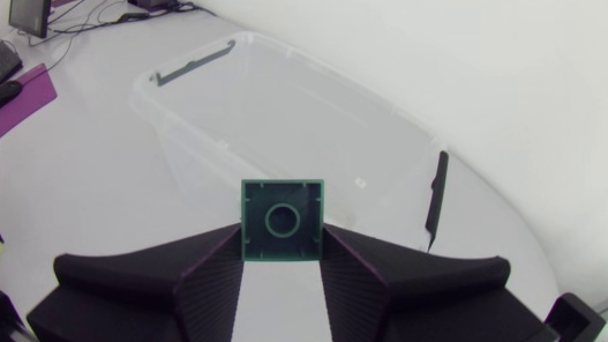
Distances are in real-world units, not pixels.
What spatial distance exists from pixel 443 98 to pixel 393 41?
17.0cm

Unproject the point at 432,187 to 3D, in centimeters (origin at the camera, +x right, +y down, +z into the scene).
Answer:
(10.8, 1.5, 20.3)

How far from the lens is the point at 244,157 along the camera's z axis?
15.73 inches

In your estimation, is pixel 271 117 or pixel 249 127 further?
pixel 249 127

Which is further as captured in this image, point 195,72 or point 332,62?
point 332,62

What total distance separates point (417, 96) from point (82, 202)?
67.7 centimetres

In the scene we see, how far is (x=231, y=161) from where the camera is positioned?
0.174 m

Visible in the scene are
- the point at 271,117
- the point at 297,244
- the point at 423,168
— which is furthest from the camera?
the point at 271,117

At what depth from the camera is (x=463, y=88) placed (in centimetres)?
47.7

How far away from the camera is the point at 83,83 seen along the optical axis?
1.321 feet

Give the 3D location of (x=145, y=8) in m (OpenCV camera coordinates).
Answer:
(-0.554, -0.576, 0.675)

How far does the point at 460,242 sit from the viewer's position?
1.332 ft

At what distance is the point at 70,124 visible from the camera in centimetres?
33.5

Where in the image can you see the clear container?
[274,65]

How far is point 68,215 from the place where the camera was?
251mm

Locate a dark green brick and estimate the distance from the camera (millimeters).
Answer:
(283, 218), 100 millimeters

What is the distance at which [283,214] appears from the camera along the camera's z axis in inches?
3.94

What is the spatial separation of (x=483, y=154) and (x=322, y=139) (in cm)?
44.6

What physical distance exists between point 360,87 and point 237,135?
0.214 metres
